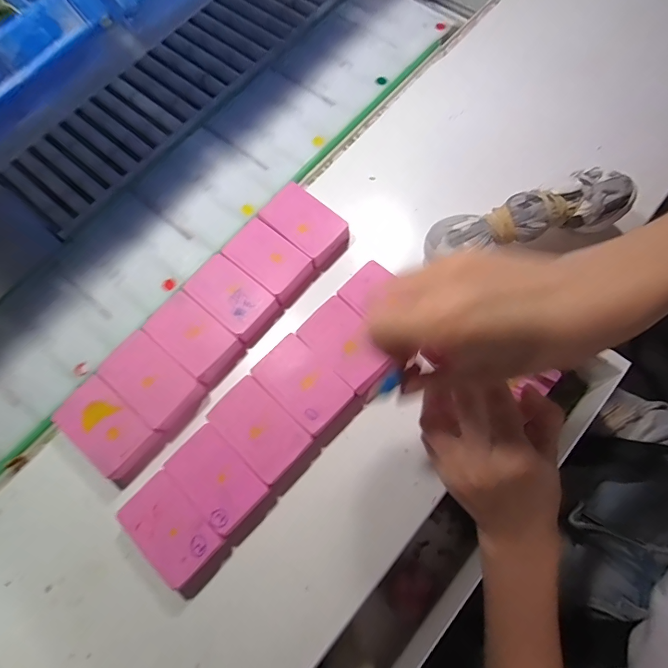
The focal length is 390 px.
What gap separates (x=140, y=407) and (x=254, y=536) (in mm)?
126

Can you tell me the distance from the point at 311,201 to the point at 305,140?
7.5 centimetres

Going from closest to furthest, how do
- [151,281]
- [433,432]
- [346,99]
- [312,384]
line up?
1. [433,432]
2. [312,384]
3. [151,281]
4. [346,99]

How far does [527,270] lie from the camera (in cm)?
17.3

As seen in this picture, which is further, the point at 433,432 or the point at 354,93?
the point at 354,93

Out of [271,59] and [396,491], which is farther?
[271,59]

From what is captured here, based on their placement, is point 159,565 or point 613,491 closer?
point 159,565

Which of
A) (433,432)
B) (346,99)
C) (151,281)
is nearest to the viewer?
(433,432)

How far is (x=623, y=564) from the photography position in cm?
30.5

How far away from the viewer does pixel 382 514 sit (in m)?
0.271

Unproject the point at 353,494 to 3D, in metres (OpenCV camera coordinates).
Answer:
(0.014, 0.118, 0.277)

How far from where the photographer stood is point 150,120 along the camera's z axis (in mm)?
407

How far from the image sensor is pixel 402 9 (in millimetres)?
416

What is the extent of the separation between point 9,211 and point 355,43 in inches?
15.00

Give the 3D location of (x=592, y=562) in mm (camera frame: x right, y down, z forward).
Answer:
(222, 196, 317)

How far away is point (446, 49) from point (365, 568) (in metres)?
0.490

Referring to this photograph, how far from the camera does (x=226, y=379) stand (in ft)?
1.006

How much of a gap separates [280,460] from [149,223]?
245 mm

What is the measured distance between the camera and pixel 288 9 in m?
0.444

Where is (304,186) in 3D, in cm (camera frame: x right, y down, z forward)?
(-2.8, -13.9, 36.8)

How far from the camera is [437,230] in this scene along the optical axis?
315 millimetres

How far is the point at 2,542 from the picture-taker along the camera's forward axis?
28.8 centimetres

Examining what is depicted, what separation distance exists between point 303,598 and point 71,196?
1.345 ft
